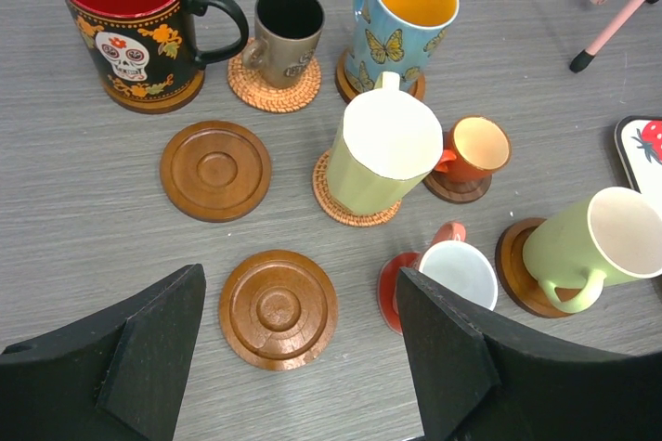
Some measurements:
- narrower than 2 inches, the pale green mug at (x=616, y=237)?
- no
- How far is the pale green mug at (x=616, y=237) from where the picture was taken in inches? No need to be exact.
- The camera is 15 inches from the pale green mug at (x=616, y=237).
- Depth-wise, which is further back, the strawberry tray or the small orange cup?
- The strawberry tray lies farther out.
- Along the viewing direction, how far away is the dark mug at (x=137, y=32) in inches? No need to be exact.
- That's 13 inches.
